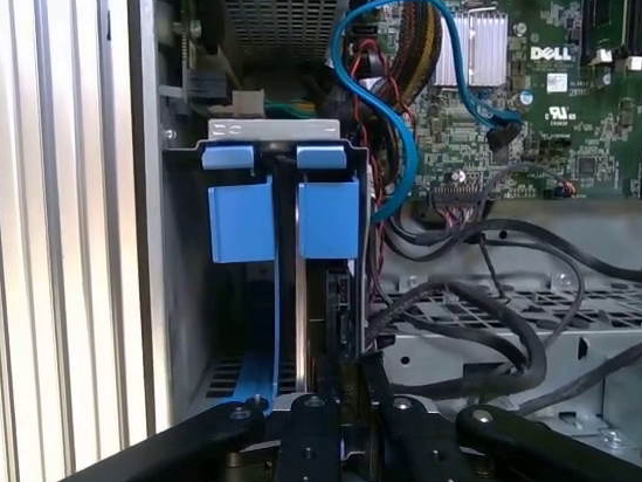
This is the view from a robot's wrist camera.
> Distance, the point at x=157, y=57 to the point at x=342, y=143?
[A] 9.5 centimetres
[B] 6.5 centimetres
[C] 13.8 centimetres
[B]
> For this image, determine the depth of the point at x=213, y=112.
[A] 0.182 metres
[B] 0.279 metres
[A]
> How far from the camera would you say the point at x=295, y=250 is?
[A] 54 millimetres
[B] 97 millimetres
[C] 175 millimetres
[C]
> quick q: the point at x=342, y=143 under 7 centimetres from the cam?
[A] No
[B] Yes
[A]
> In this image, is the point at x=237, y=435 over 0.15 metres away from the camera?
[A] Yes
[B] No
[B]
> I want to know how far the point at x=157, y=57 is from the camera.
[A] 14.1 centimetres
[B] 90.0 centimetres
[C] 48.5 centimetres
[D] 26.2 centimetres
[A]
